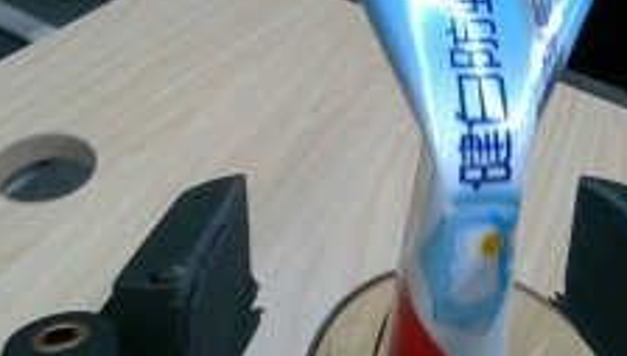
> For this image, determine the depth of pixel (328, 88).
37.6 cm
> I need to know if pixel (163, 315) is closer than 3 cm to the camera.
No
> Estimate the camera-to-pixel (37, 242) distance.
27.7 cm
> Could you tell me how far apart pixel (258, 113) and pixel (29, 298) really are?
15.5 cm
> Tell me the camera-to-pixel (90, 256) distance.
27.3 cm
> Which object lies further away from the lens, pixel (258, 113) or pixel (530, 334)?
Pixel (258, 113)
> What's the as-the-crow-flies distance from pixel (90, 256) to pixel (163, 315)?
22.1 cm
